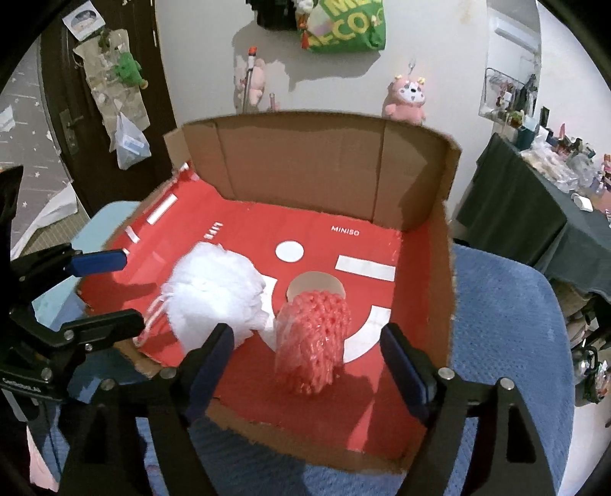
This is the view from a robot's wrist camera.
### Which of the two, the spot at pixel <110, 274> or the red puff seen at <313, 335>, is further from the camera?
The spot at pixel <110, 274>

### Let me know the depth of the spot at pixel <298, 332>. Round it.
Approximately 0.15m

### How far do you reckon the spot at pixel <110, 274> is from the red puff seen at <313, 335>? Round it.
Approximately 0.26m

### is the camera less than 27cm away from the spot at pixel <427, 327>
Yep

